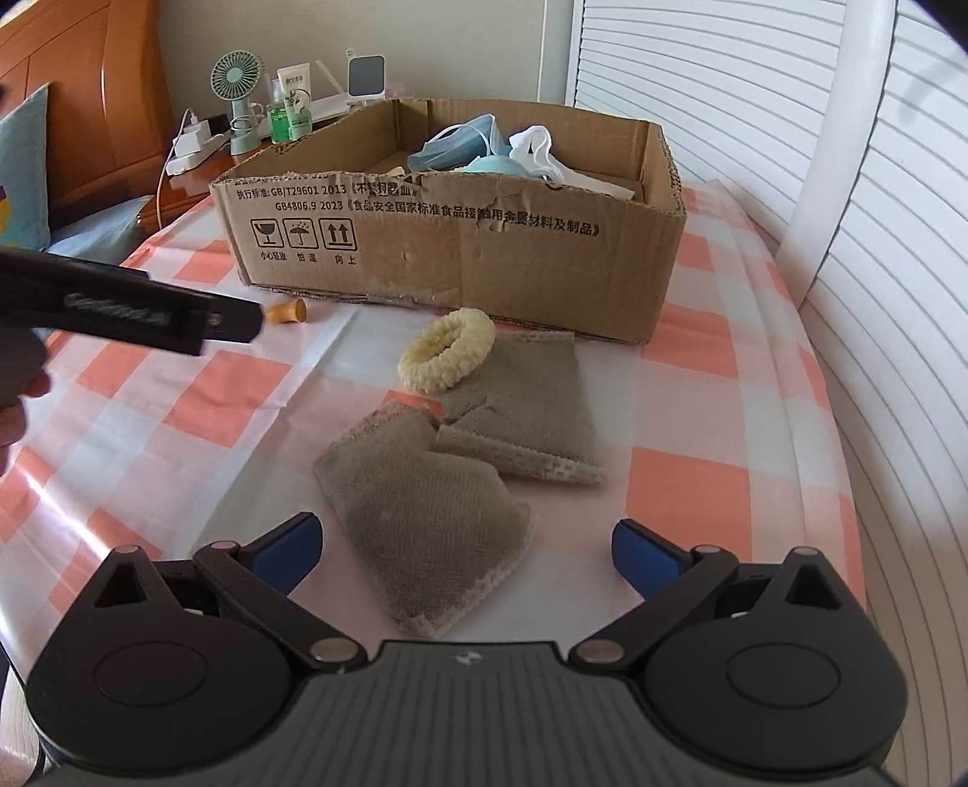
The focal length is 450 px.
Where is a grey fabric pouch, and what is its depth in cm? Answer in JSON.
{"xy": [435, 528], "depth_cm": 14.7}
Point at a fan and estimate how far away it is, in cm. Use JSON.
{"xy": [236, 72], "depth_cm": 55.3}
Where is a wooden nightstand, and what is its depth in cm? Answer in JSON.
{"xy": [186, 189], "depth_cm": 56.5}
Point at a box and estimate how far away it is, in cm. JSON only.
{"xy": [310, 214], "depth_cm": 20.5}
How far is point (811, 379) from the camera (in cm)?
20.9
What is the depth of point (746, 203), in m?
0.386
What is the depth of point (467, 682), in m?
0.056
